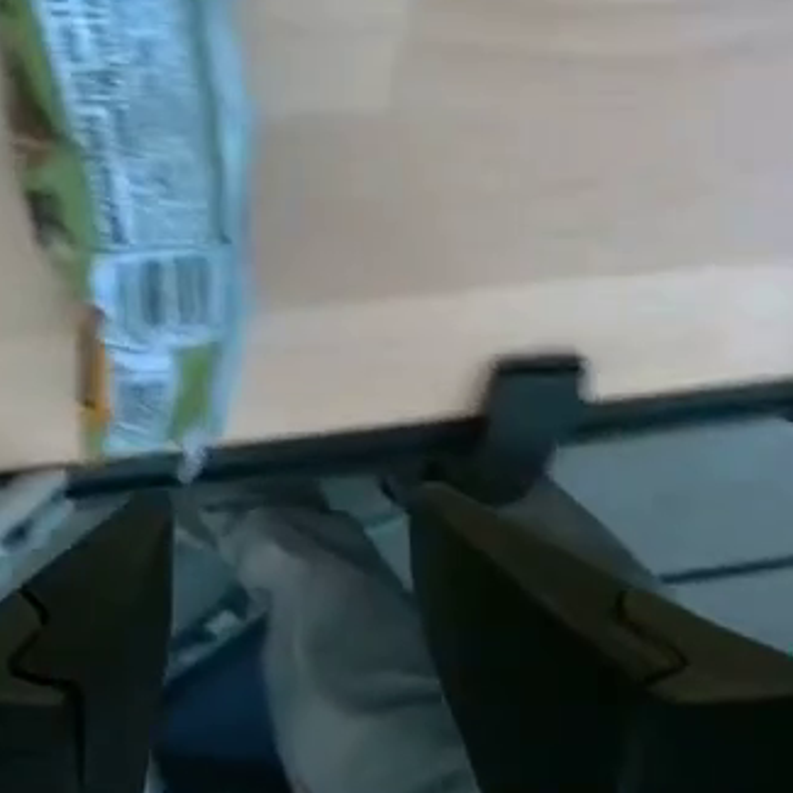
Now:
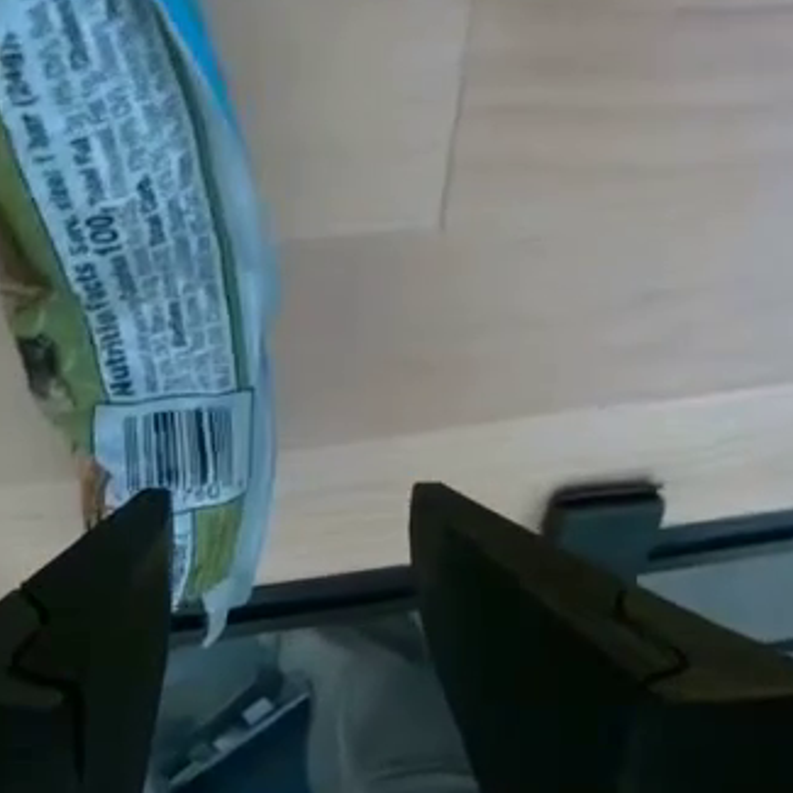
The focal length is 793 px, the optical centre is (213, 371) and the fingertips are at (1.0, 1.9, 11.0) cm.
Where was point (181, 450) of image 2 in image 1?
[167, 294]
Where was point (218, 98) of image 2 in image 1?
out of view
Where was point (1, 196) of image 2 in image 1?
[19, 48]
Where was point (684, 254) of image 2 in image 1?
[608, 143]
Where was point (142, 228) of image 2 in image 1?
[141, 84]
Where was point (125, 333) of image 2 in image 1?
[120, 185]
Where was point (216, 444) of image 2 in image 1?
[197, 291]
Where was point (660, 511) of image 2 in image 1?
[582, 384]
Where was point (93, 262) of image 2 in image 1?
[97, 114]
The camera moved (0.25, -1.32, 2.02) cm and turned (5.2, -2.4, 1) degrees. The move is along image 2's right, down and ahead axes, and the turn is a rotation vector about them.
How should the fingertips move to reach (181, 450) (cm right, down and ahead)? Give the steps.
Same point in image 1: (167, 294)
Lens distortion: small
Without the rotation = (167, 294) rotated by (-5.2, 2.4, -1) degrees = (200, 367)
Parallax in y = 367 - 450 = -83 px
Pixels from centre = 367 - 371 = -4 px
Depth = (focal length * move down - pixels from centre * move ahead) / parallax = (793 * (-1.32) - (-4) * 2.02) / (-83) = (-1046.76 - (-8.08)) / (-83) = -1038.68 / (-83) = 12.5 cm
Right of the camera = (x - centre x) * depth / focal length = (181 - 213) * 12.5 / 793 = -0.5 cm
Down from the camera = (y - centre y) * depth / focal length = (450 - 371) * 12.5 / 793 = 1.2 cm
Offset = (right, down, depth) - fingertips = (-0.5, 1.2, 12.5) - (1.0, 1.9, 11.0) = (-1.5, -0.7, 1.5) cm
Would closing now pinch that exact spot? no
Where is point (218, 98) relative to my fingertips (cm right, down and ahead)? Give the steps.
Same point in image 1: out of view, so can't triangulate
Estimated depth ≈ 9.0 cm
Right of the camera = (x - centre x) * depth / focal length = (218 - 213) * 9.0 / 793 = 0.1 cm
Down from the camera = (y - centre y) * depth / focal length = (98 - 371) * 9.0 / 793 = -3.1 cm
Offset = (right, down, depth) - fingertips = (0.1, -3.1, 9.0) - (1.0, 1.9, 11.0) = (-0.9, -5.0, -2.0) cm
Would closing now pinch that exact spot? no
